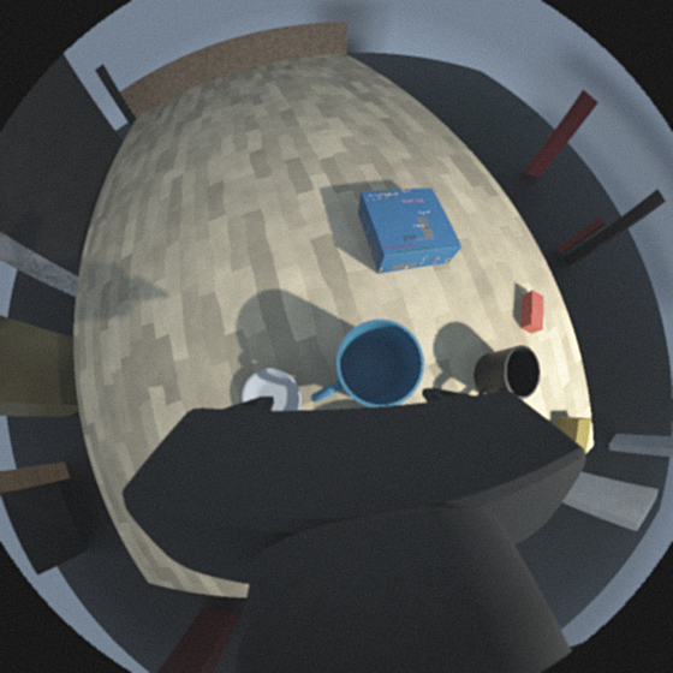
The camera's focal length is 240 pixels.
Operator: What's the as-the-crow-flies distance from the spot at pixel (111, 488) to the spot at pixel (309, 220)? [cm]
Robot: roughly 64.2 cm
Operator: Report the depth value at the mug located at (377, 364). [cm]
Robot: 31.6 cm, roughly.
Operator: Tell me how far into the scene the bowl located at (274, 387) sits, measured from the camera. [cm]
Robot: Roughly 31.0 cm from the viewpoint.
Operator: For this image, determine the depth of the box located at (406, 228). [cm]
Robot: 30.2 cm, roughly.
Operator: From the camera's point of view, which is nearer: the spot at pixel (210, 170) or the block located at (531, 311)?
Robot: That would be the block located at (531, 311).
